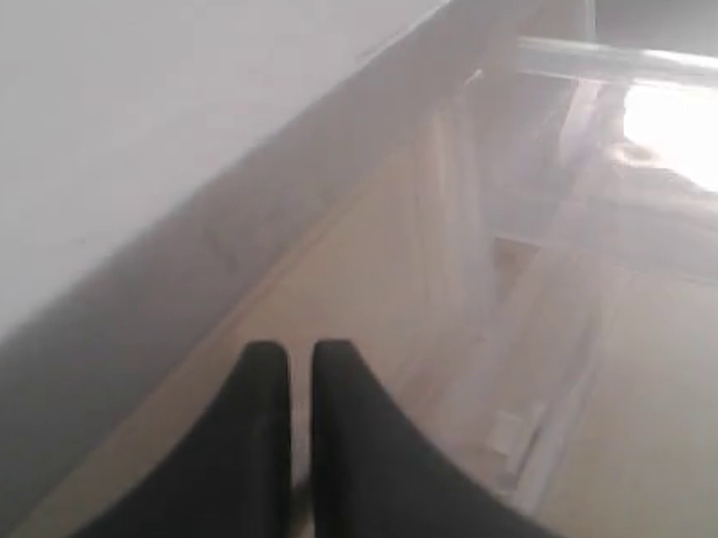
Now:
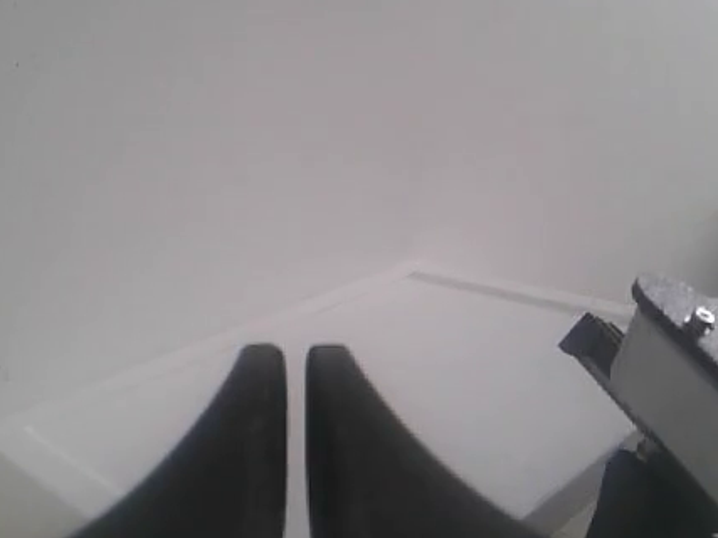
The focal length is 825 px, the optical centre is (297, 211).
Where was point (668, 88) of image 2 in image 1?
out of view
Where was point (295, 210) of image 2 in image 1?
out of view
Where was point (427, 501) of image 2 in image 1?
on the gripper
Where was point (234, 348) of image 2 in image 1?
out of view
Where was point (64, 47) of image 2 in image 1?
out of view
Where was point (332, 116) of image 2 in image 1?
out of view
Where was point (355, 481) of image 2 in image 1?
on the gripper
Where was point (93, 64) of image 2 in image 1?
out of view
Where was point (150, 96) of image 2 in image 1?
out of view
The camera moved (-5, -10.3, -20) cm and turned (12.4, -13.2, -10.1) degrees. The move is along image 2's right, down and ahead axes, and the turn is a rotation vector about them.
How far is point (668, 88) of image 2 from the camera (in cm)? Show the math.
Same point in image 1: out of view, so can't triangulate
Estimated depth: about 85.0 cm
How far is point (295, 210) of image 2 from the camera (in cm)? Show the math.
Same point in image 1: out of view, so can't triangulate
Estimated depth: about 52.5 cm
